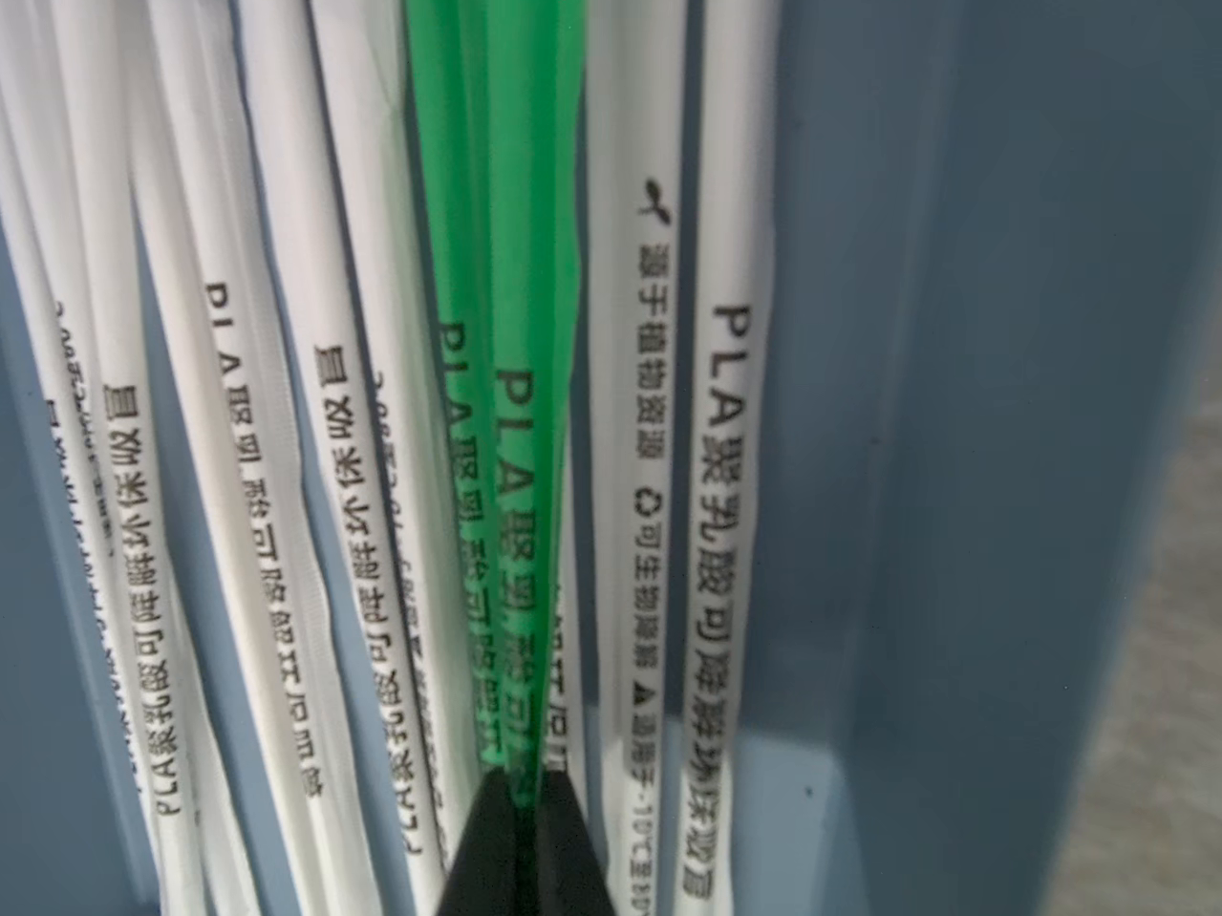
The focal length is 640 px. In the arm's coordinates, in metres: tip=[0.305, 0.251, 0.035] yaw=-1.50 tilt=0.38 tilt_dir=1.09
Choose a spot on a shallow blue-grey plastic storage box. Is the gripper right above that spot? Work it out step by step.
Shallow blue-grey plastic storage box: at (1042, 26)
Where the gripper would land: (583, 742)
Offset right in the picture ≈ 0.050 m
Offset up in the picture ≈ 0.096 m
Picture right, in the arm's axes = (cos(yaw), sin(yaw)) = (cos(-1.50), sin(-1.50)) = (0.071, -0.997)
Picture up, in the arm's axes = (-sin(yaw), cos(yaw)) = (0.997, 0.071)
Move = offset right · picture right + offset up · picture up = 0.050 · (0.071, -0.997) + 0.096 · (0.997, 0.071) = (0.099, -0.043) m
Target = tip + move = (0.305, 0.251) + (0.099, -0.043) = (0.404, 0.208) m
Length of the move = √(0.099² + (-0.043)²) = 0.108 m
Lined up (within 0.02 m)? 0.108 ≥ 0.02, so no
